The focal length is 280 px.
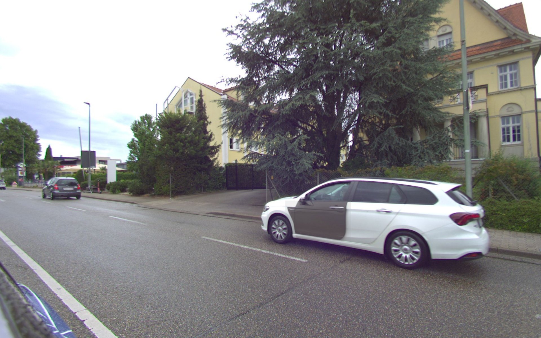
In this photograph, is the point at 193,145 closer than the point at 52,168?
Yes

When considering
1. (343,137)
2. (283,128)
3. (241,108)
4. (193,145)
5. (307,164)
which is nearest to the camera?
(307,164)

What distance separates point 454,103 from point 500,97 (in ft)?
8.03

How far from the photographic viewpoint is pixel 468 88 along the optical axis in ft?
25.3

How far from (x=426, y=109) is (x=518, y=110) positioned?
1021cm

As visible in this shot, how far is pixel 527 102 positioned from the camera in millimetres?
17030

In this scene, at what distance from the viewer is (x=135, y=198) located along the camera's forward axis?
19938mm

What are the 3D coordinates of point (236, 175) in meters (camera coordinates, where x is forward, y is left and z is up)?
(23.39, 2.47, -0.62)

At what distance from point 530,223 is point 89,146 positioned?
108 ft

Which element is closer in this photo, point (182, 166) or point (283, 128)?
point (283, 128)

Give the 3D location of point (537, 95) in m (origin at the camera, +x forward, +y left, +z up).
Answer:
(16.92, -16.33, 4.27)

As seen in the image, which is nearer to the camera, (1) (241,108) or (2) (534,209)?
(2) (534,209)

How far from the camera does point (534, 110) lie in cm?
1686

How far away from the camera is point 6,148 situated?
242ft

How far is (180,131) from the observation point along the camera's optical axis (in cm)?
1938

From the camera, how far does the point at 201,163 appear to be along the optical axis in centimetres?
2192

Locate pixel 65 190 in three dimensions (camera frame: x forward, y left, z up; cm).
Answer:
(1909, 1366, -146)

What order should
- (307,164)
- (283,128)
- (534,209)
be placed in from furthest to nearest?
(283,128)
(307,164)
(534,209)

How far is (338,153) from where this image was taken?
1605 cm

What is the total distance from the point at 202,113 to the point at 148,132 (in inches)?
1062

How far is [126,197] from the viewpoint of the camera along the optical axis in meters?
21.1

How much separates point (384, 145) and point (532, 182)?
16.7ft

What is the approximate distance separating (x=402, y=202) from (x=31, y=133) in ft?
331
